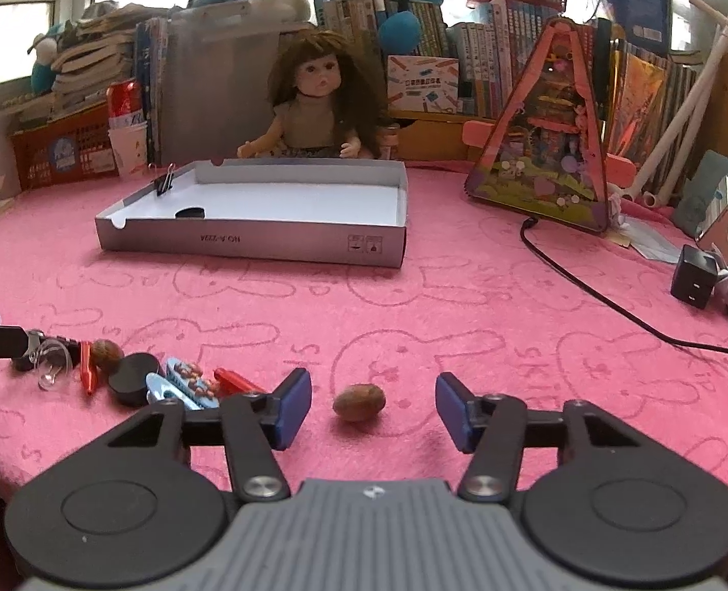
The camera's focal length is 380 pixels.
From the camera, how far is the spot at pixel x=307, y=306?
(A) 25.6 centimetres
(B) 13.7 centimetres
(A) 25.6 centimetres
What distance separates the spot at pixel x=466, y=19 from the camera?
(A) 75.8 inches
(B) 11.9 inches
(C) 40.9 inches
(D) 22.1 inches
(D) 22.1 inches
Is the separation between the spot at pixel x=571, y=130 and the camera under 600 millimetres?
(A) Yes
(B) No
(A) Yes
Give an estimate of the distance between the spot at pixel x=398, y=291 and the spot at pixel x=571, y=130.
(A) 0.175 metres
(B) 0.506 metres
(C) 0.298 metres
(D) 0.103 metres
(C) 0.298 metres
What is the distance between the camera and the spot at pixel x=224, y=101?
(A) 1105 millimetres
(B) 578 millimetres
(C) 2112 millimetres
(B) 578 millimetres
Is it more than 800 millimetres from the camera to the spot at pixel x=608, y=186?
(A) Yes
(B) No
(B) No
